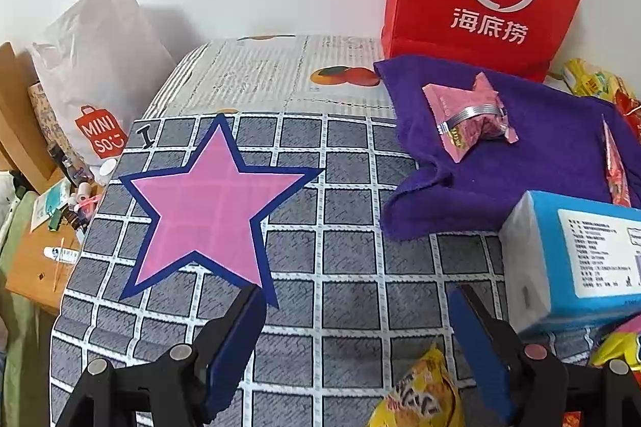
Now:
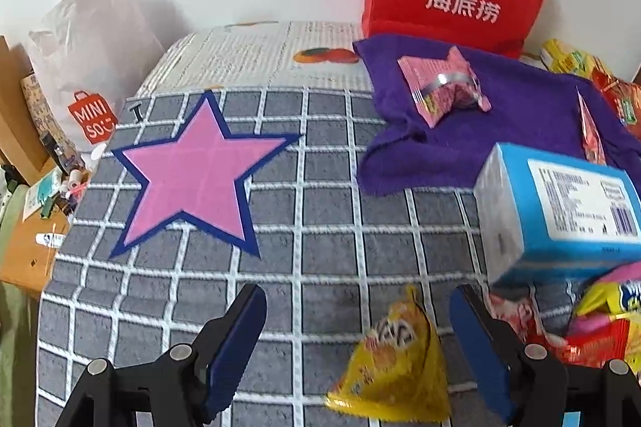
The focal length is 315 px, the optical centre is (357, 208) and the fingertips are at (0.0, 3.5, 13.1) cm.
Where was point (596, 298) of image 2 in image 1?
[613, 349]
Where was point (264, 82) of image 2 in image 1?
[280, 107]
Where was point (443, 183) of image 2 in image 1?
[468, 227]
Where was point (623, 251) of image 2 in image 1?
out of view
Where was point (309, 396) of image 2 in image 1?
out of view
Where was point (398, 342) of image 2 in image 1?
[422, 411]
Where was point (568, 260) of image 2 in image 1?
[591, 313]
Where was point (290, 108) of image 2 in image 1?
[308, 138]
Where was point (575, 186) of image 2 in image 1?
[603, 236]
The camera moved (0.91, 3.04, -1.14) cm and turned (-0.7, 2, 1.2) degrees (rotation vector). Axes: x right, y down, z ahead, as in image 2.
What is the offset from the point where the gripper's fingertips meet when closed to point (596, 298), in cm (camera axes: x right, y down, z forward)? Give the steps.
Same point in image 1: (613, 349)
Lens distortion: too large to triangulate
Estimated depth ≈ 16.7 cm
Right of the camera ≈ 16.8 cm
Down from the camera ≈ 6.4 cm
Offset = (right, down, depth) − fingertips = (16.8, 6.4, 16.7) − (0.0, 3.5, 13.1) = (16.8, 2.9, 3.6) cm
Between the fingers? no
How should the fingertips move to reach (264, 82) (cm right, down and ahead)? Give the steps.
Same point in image 1: (280, 107)
Lens distortion: too large to triangulate
Estimated depth ≈ 31.0 cm
Right of the camera ≈ -10.1 cm
Down from the camera ≈ -13.6 cm
Offset = (right, down, depth) − fingertips = (-10.1, -13.6, 31.0) − (0.0, 3.5, 13.1) = (-10.1, -17.1, 17.9) cm
Between the fingers? no
